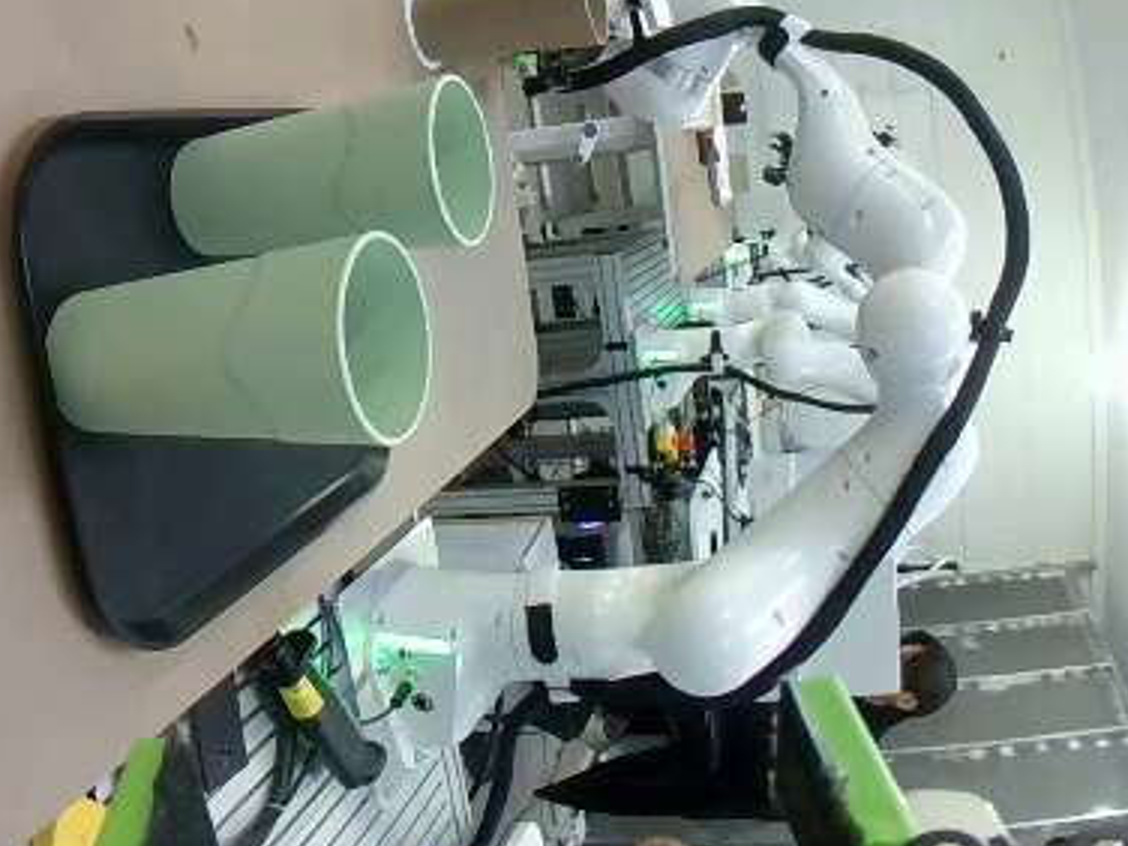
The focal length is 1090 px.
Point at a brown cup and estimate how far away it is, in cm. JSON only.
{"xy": [544, 4], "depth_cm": 92.1}
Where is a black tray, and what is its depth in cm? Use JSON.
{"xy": [184, 523], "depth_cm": 56.7}
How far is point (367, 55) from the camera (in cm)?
88.2
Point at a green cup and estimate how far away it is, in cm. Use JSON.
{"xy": [397, 163], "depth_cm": 51.8}
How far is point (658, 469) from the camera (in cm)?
269.0
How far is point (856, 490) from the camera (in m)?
0.97
